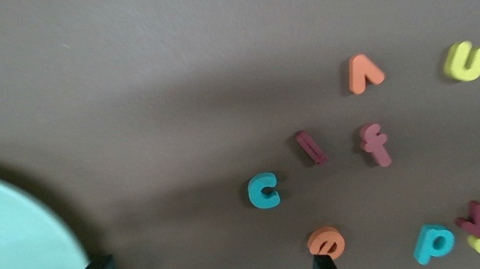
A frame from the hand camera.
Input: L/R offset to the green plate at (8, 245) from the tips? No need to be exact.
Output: left by 15 centimeters
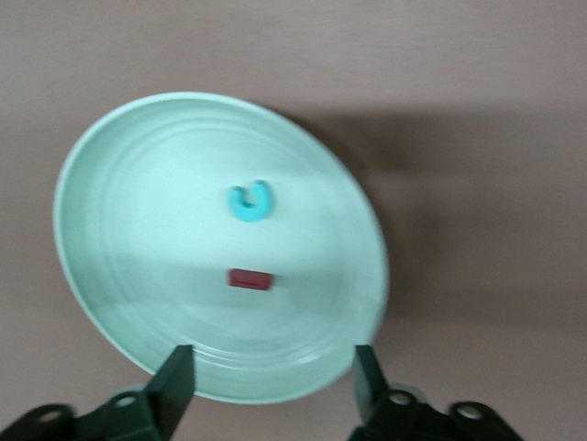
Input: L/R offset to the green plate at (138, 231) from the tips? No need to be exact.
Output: left by 9 centimeters
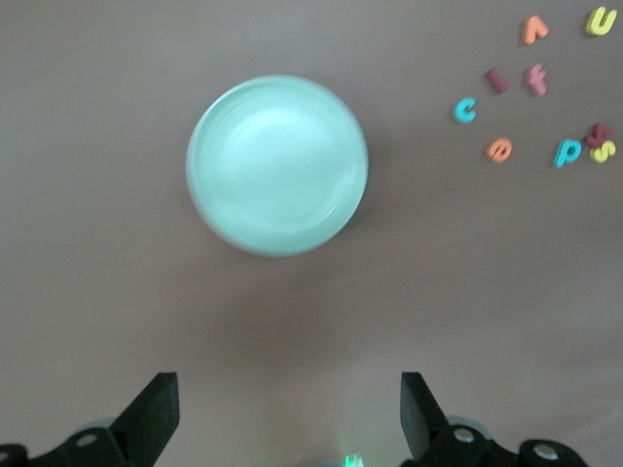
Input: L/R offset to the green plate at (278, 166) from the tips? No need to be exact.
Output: left by 3 centimeters
